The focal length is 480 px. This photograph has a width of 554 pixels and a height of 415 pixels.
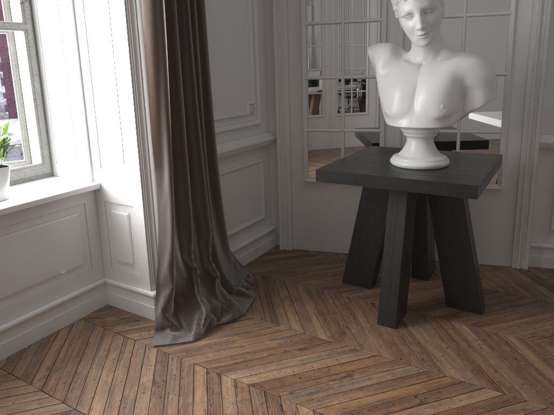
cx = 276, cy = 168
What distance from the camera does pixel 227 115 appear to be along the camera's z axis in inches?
112

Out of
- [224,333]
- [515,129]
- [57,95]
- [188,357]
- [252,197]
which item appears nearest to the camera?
[188,357]

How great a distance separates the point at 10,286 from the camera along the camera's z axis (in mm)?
2162

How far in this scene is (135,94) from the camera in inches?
87.7

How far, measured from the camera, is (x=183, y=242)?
7.86 ft

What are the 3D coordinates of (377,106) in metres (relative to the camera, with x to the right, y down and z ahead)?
(0.63, -0.39, 2.97)

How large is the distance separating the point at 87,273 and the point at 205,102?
1.09 m

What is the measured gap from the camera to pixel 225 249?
2.71 m

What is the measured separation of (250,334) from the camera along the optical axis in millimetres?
2288

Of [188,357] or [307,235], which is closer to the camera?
[188,357]

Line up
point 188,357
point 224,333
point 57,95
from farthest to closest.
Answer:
1. point 57,95
2. point 224,333
3. point 188,357

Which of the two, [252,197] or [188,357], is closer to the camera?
[188,357]

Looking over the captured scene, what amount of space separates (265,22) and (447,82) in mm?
1364

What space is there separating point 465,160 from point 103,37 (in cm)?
189

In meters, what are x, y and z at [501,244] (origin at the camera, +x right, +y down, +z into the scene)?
(1.38, 0.47, 2.94)

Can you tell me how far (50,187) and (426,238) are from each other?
201cm

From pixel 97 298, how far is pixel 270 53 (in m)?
1.82

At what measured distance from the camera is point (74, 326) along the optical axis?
7.91 feet

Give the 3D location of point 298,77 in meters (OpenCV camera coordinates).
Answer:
(0.14, -0.58, 3.06)

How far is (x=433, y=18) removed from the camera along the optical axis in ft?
7.03

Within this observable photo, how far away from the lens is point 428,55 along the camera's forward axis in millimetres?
2297

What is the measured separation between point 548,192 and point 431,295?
3.21 feet

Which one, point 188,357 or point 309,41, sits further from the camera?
point 309,41
